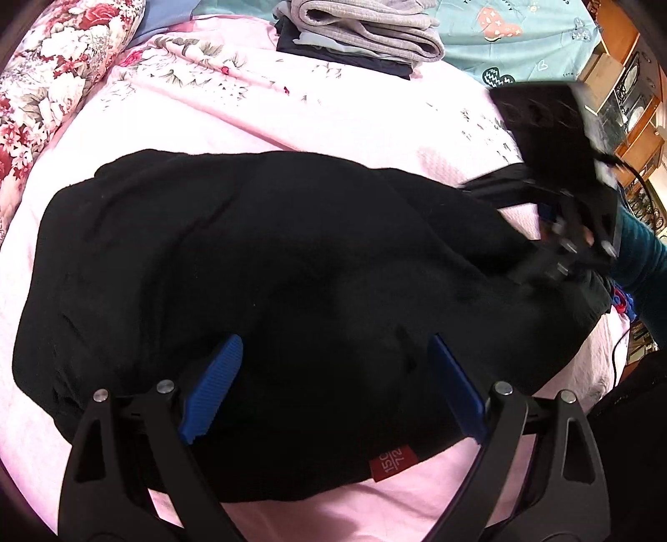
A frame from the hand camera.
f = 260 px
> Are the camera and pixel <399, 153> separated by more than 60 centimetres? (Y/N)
N
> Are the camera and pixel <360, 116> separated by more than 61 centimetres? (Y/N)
N
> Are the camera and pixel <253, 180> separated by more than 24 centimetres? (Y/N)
N
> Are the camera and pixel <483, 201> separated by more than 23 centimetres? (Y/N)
N
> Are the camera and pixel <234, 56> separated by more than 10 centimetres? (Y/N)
Y
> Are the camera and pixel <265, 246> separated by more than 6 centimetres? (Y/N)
Y
